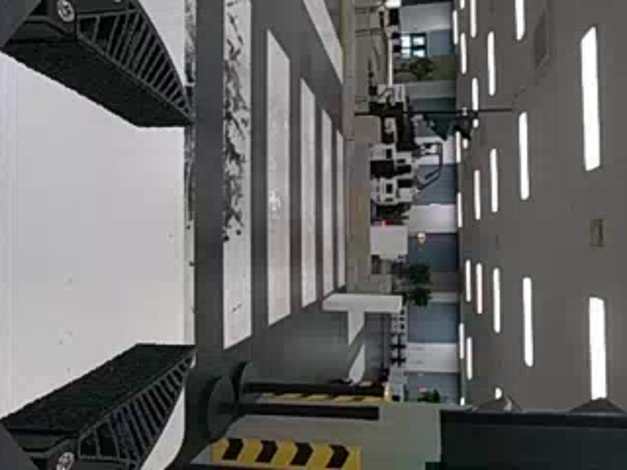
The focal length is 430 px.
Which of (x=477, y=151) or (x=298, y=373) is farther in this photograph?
(x=477, y=151)

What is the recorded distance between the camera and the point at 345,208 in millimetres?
6659

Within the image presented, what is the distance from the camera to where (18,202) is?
0.396 metres

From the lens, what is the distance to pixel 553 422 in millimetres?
1360

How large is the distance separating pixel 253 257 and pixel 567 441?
209.8 cm

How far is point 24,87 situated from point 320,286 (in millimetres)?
4529

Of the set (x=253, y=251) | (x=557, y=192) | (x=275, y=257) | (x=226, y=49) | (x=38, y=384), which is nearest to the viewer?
(x=38, y=384)

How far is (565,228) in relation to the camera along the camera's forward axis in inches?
172.92

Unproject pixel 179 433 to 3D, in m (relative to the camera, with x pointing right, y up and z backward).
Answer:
(-0.199, -0.297, -0.649)

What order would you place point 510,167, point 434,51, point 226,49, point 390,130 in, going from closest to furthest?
1. point 226,49
2. point 510,167
3. point 390,130
4. point 434,51

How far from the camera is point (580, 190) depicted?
3938 mm

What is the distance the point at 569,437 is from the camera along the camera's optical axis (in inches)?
52.11

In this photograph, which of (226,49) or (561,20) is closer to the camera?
(226,49)

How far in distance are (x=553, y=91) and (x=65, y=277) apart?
549.0 centimetres

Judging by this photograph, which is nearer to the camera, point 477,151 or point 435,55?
point 477,151

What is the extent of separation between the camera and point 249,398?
2764 millimetres

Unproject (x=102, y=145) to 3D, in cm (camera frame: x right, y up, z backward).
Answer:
(-23.7, 10.1, -49.8)

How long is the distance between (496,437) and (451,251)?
483.99 inches

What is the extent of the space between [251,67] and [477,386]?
1012.7 centimetres

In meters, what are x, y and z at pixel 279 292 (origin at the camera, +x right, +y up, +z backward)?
(-0.268, -0.464, -3.456)

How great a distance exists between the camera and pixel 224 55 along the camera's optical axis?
2530mm

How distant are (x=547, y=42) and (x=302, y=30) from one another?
117.91 inches

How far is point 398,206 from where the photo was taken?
34.094 feet
